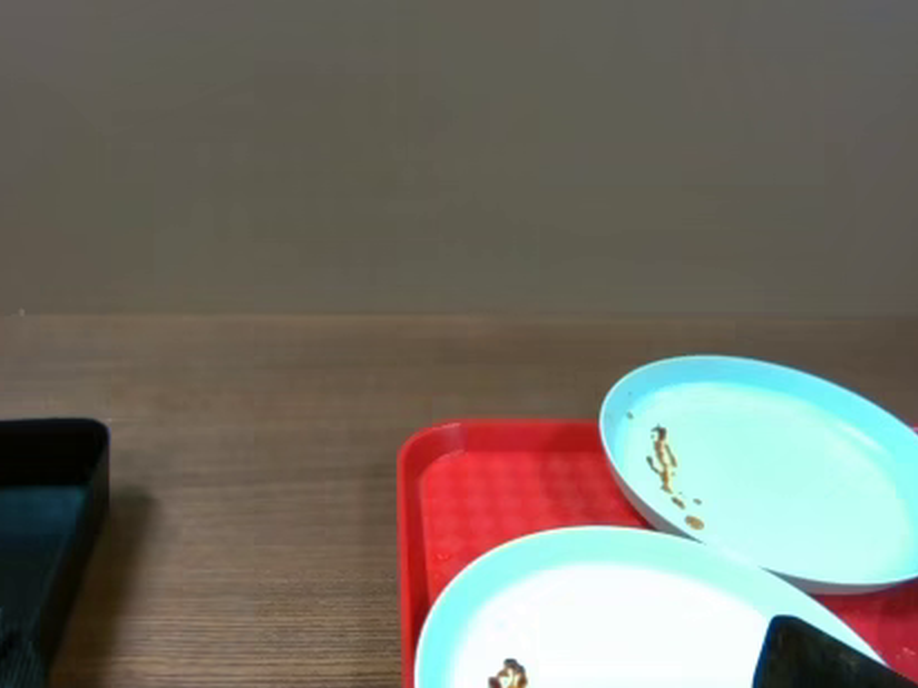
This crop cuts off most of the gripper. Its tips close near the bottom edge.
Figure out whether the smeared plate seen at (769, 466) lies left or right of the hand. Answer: right
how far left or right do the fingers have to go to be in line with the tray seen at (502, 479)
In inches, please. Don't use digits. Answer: right: two inches
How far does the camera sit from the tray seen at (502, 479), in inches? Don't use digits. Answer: sixteen inches
